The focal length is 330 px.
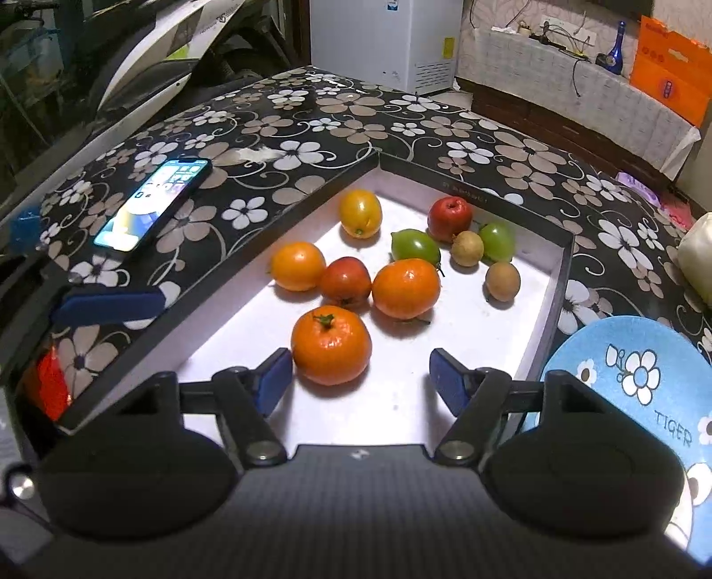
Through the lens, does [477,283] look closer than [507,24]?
Yes

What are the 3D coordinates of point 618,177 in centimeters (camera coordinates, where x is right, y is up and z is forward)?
(118.9, 44.5, 113.9)

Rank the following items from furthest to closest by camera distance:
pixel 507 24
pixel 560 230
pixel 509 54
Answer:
pixel 507 24, pixel 509 54, pixel 560 230

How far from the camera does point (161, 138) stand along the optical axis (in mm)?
410

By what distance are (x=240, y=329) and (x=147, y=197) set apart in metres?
0.20

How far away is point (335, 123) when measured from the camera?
0.41 metres

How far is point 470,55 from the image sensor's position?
5.662 ft

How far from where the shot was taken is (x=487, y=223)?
0.793 feet

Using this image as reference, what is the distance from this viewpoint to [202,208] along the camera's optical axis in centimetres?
28.7

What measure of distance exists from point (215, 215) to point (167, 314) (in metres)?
0.15

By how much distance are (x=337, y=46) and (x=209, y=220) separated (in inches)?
78.22

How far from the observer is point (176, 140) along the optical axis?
39.9 cm

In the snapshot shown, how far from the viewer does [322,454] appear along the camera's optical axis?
54 mm

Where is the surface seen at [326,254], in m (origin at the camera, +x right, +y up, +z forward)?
(-0.025, 0.015, 0.243)

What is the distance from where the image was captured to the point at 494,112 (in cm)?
157.1

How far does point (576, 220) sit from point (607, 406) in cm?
28.9
